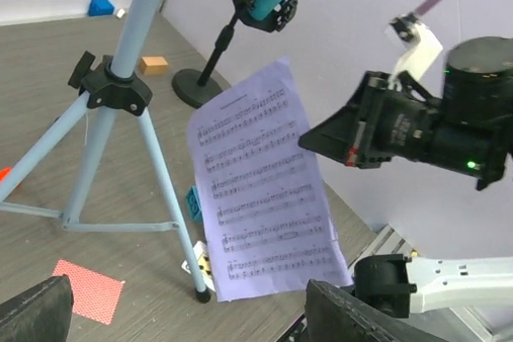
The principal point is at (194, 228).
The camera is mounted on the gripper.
**How is the sheet-music page positioned relative to the camera? Give its x, y, z in m, where the axes are x right, y down, z forward.**
(0.089, -0.052, 0.583)

